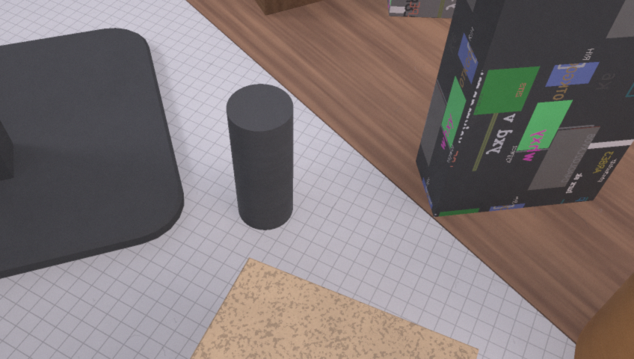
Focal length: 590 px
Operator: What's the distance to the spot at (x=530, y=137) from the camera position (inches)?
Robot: I'd say 10.6 inches.
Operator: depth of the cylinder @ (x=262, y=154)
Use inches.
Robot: I'd estimate 10.2 inches.
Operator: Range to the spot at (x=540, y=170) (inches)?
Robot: Maybe 11.5 inches.
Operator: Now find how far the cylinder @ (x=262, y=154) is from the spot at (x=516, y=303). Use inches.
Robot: ~5.6 inches
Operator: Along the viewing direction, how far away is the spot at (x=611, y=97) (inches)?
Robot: 10.1 inches, roughly.
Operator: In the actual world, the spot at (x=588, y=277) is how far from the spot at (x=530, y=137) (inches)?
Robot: roughly 3.2 inches
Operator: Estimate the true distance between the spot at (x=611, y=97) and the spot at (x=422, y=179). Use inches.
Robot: Approximately 4.1 inches.
